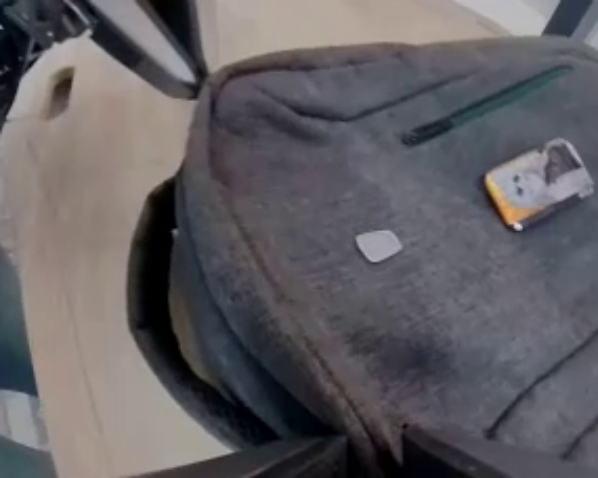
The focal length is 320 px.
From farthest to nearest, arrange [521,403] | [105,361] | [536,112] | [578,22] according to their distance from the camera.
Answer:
[578,22] > [536,112] > [105,361] > [521,403]

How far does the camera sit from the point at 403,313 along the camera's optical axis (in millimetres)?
132

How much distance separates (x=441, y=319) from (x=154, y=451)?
0.485 feet

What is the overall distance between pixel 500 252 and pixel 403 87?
0.14m

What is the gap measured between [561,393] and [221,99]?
0.25m

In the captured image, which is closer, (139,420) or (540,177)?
(139,420)

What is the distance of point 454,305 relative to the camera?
0.430 ft

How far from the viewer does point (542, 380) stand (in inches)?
4.18

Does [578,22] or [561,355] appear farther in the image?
[578,22]

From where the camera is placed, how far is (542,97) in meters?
0.18

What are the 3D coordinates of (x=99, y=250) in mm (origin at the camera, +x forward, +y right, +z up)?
(190, -123, -5)

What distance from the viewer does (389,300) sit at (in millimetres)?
135

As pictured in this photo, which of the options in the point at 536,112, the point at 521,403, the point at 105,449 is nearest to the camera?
the point at 521,403

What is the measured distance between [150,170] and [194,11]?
0.11 m

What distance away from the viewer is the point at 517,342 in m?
0.12

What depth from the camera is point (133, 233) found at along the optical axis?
196mm

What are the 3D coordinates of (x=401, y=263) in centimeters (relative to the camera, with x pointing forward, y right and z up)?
(14.4, 4.8, -1.1)

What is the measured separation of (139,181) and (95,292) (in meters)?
0.08

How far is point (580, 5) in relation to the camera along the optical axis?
1.473 feet

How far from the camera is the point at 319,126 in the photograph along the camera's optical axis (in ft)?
0.65

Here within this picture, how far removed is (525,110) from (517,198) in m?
0.08

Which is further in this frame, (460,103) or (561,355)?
(460,103)

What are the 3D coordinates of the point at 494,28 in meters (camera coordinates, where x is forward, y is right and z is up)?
(0.492, 0.354, 0.431)
